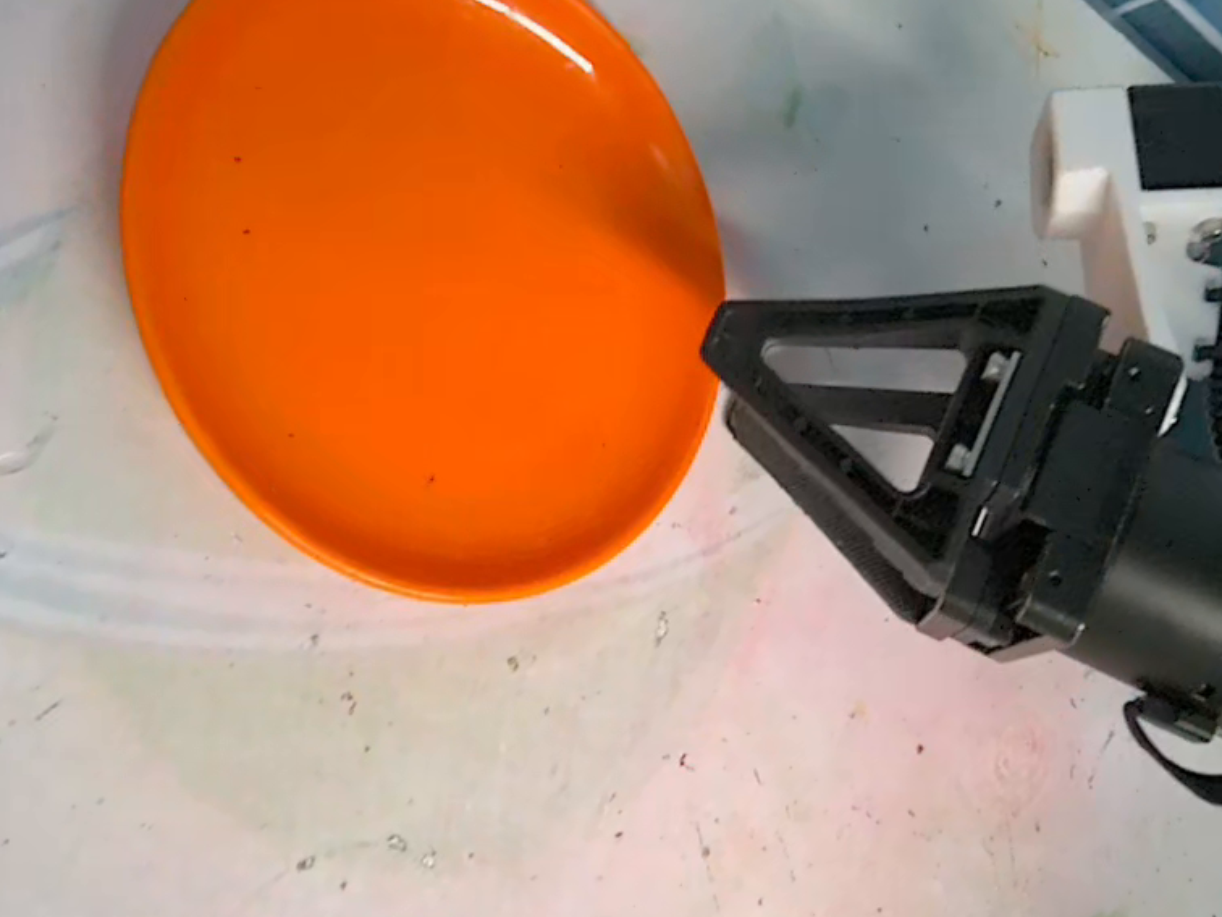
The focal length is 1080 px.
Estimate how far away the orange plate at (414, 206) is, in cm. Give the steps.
Physical size ~ 14.8 cm
Edges: (164, 389), (681, 130)
Apparent size = sqrt((681 - 164)**2 + (389 - 130)**2) = 578 px
Depth = focal length * physical size / apparent size = 1080 * 14.8 / 578 = 27.7 cm
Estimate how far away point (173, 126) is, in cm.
22.9
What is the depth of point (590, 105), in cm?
29.7
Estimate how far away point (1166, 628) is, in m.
0.216
